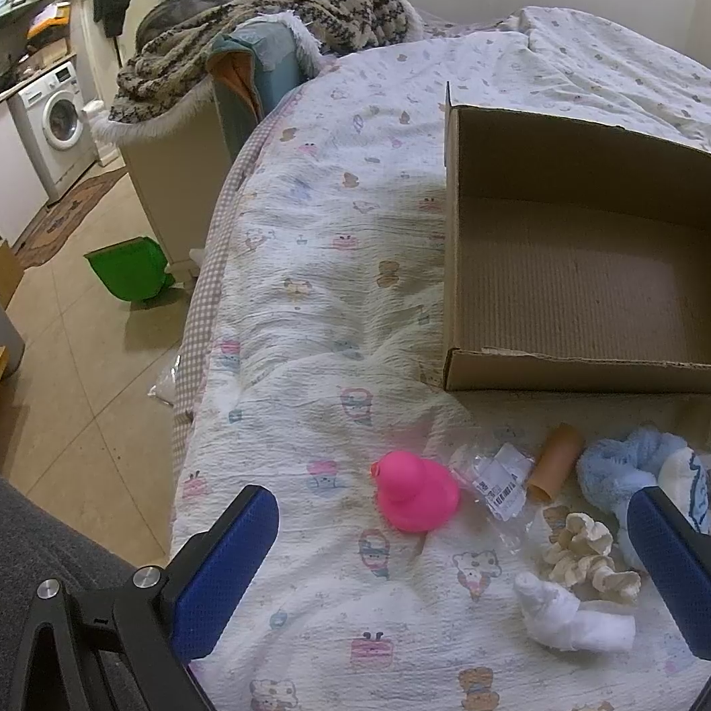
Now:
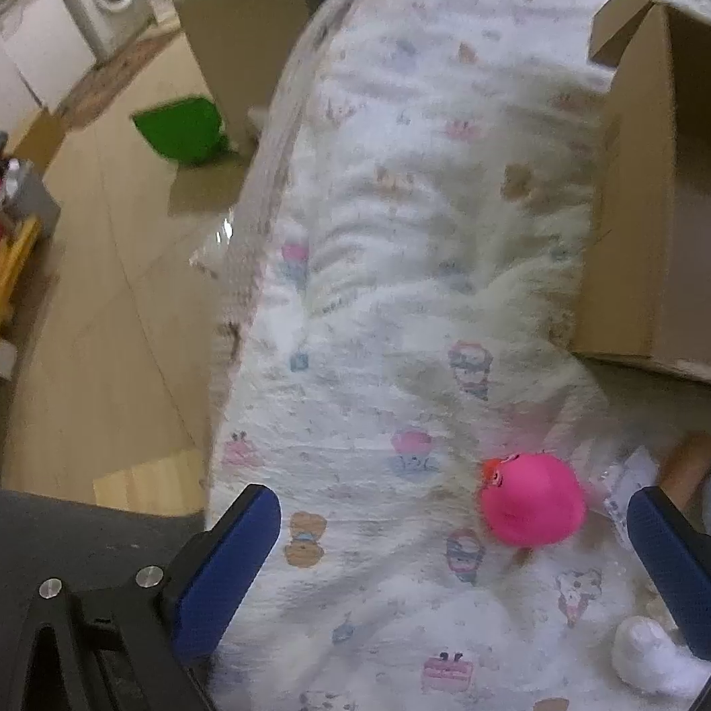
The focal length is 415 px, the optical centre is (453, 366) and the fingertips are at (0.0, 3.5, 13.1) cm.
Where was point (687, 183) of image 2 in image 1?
[522, 240]
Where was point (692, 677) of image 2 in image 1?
[610, 629]
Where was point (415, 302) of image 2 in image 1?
[315, 367]
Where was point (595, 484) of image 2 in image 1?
[467, 474]
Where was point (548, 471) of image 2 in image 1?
[417, 461]
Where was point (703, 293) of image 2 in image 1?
[550, 321]
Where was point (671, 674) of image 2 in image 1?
[583, 626]
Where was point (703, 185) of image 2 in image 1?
[534, 238]
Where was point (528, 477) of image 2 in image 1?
[400, 466]
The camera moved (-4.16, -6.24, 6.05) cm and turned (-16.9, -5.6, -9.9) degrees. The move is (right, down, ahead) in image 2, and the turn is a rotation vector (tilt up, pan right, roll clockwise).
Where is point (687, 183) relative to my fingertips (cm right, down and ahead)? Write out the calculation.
In image 1: (522, 240)
Lens distortion: too large to triangulate
Estimated depth ≈ 22.9 cm
Right of the camera ≈ 15.9 cm
Down from the camera ≈ -12.4 cm
Offset = (right, down, depth) − fingertips = (15.9, -12.4, 22.9) − (0.0, 3.5, 13.1) = (15.9, -15.9, 9.8) cm
Between the fingers? no
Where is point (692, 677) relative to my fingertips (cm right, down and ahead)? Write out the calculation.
In image 1: (610, 629)
Lens distortion: too large to triangulate
Estimated depth ≈ 14.3 cm
Right of the camera ≈ 12.5 cm
Down from the camera ≈ 16.3 cm
Offset = (right, down, depth) − fingertips = (12.5, 16.3, 14.3) − (0.0, 3.5, 13.1) = (12.5, 12.8, 1.2) cm
Between the fingers? no
